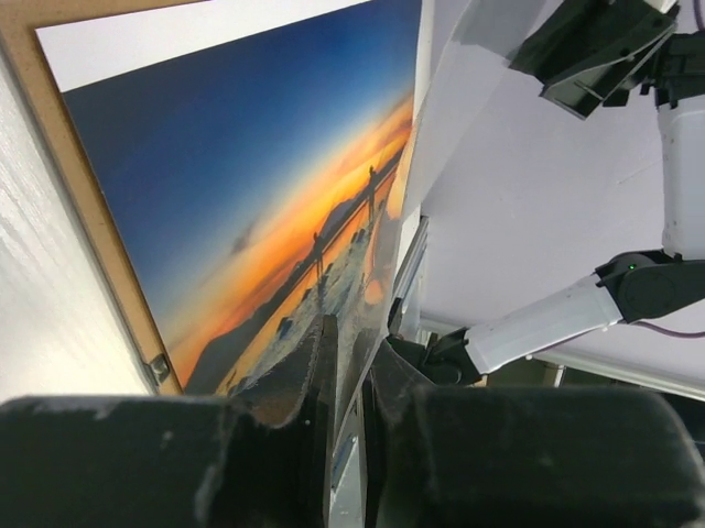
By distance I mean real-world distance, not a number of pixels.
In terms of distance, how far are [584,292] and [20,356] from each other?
22.38 inches

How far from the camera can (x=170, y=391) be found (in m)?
0.21

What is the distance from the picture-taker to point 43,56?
122 mm

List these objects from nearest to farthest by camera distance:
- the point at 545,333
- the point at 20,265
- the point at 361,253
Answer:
the point at 20,265, the point at 361,253, the point at 545,333

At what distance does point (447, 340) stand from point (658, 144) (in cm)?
42.5

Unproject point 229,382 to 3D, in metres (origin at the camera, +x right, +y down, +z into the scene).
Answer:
(-0.073, 0.069, 0.256)

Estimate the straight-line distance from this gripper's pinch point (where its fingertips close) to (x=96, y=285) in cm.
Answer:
9.2

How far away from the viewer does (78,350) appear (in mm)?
156

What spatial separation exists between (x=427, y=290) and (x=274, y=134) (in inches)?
30.99

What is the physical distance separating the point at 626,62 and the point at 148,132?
42.2 centimetres

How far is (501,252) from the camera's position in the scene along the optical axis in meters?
0.85

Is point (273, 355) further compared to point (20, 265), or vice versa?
point (273, 355)

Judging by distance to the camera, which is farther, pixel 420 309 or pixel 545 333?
pixel 420 309

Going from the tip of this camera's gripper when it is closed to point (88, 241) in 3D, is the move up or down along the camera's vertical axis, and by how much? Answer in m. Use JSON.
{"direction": "up", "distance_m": 0.027}

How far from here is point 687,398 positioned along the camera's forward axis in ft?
3.02

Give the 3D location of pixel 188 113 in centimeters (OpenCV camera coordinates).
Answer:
(-6.9, -6.4, 17.9)

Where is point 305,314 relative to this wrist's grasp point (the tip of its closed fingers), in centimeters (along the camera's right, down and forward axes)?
(-3.5, 2.0, 19.5)

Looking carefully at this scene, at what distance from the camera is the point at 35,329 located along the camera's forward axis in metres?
0.14

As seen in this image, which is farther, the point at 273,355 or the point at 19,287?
the point at 273,355

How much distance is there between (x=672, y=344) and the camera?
2.758 ft

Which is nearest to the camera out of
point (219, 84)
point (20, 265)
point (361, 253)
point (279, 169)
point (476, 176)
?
point (20, 265)

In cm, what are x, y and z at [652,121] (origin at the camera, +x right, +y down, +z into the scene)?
(42.9, -20.8, 61.3)

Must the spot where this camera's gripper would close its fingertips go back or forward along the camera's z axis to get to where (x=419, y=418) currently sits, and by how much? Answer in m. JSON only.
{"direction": "back", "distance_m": 0.112}

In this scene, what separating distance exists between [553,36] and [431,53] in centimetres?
22.1

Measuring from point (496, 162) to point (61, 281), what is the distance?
0.71m

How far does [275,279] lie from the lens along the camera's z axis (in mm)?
284

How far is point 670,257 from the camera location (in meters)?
0.50
